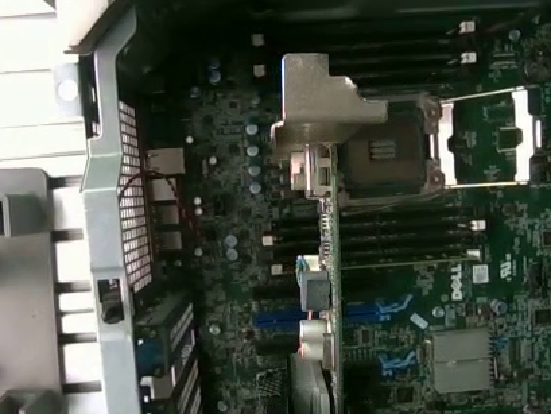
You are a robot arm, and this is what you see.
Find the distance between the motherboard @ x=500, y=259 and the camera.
38.5cm.
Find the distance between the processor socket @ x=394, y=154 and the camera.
38.0cm.
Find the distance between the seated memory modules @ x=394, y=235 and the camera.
38.0cm.
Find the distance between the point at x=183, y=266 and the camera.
37.7cm.
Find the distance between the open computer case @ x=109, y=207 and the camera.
23.3cm.
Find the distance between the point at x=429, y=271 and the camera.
38.4cm.
